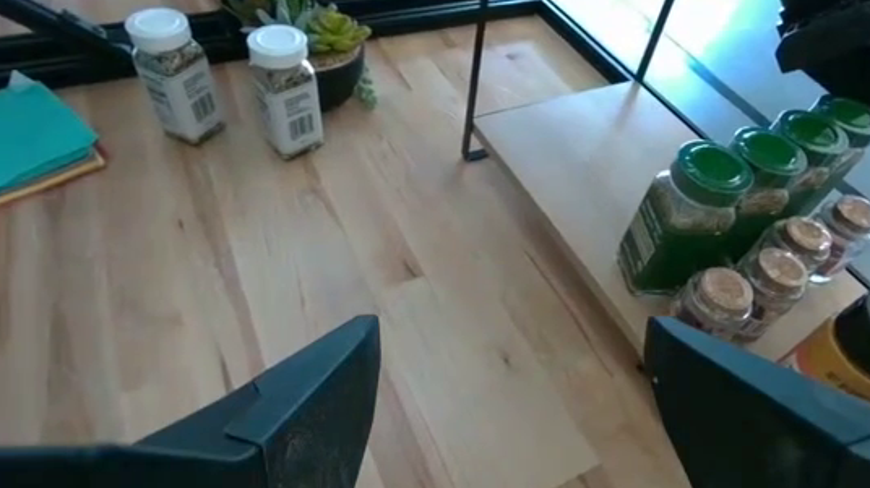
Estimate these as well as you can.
How far away is the white lid seen at <158, 25> from the hand's fingertips? Tell me briefly. Answer: roughly 43.1cm
How far away is the green-lidded spice jar seen at <685, 218> from the hand's fingertips? Tell me briefly. Answer: roughly 24.1cm
